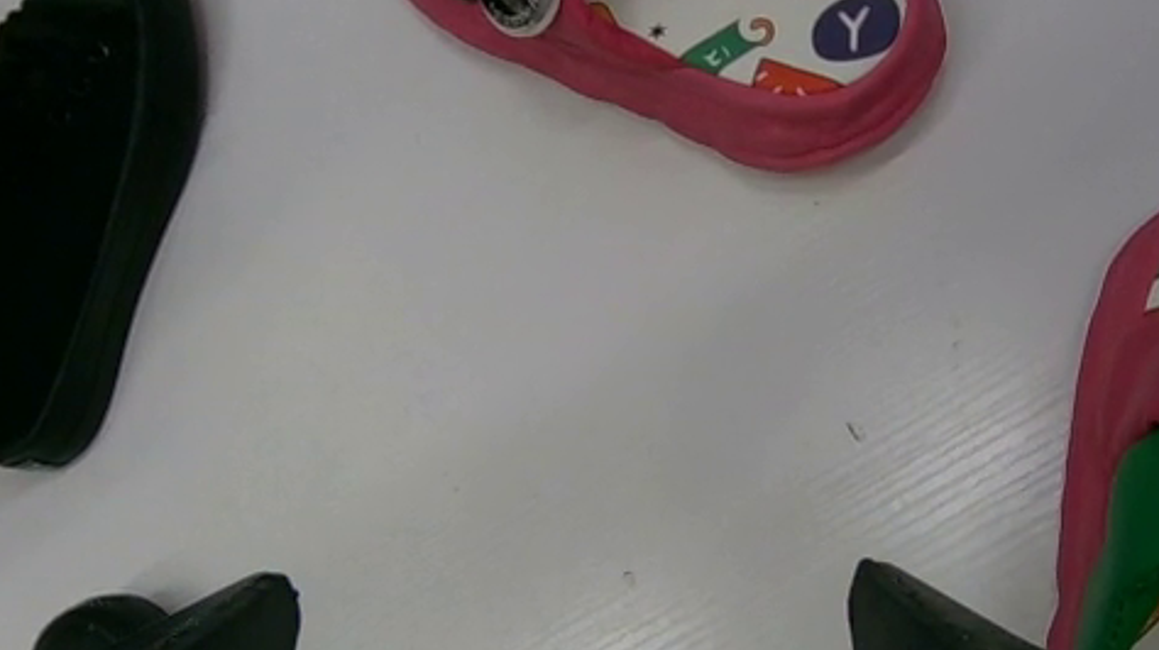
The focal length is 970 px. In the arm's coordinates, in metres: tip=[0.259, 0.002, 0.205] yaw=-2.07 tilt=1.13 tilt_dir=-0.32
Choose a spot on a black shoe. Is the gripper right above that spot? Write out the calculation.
Black shoe: at (52, 191)
Spot straight below the gripper: (784, 641)
Error right in the picture ~ -0.283 m
Error up in the picture ~ 0.186 m
Picture right, in the arm's axes = (cos(yaw), sin(yaw)) = (cos(-2.07), sin(-2.07)) = (-0.479, -0.878)
Picture up, in the arm's axes = (-sin(yaw), cos(yaw)) = (0.878, -0.479)
Move = error right * picture right + error up * picture up = -0.283 * (-0.479, -0.878) + 0.186 * (0.878, -0.479) = (0.299, 0.159) m
New position = tip + move = (0.259, 0.002) + (0.299, 0.159) = (0.558, 0.161) m
Distance to move = sqrt(0.299**2 + 0.159**2) = 0.339 m
Lined up (within 0.02 m)? 0.339 >= 0.02, so no
